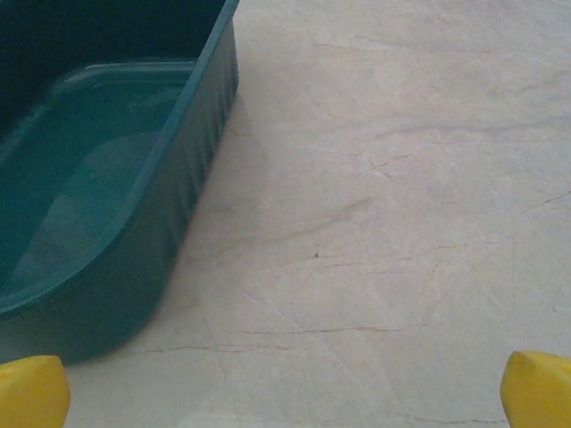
Q: Estimate the distance that separates the point at (x=398, y=327) and the point at (x=439, y=100). Measure in centimeters.
A: 15.3 cm
Q: From the camera, how far is the point at (x=22, y=161)? Measure in centimeters.
A: 25.8 cm
Q: Estimate the true distance between the point at (x=206, y=26) and the point at (x=563, y=37). Measure in centimeters.
A: 24.2 cm
Q: between the point at (x=206, y=26) and the point at (x=398, y=327) which is further from camera
A: The point at (x=206, y=26)
Q: nearer the camera? the point at (x=540, y=237) or the point at (x=563, y=37)
A: The point at (x=540, y=237)
Q: how far away is the point at (x=439, y=100) from the camera in this shot
Measure in centimeters.
A: 26.5 cm
Q: Tell me how far it is between the point at (x=541, y=137) and the point at (x=540, y=237). Measure in centimeters.
A: 7.0 cm
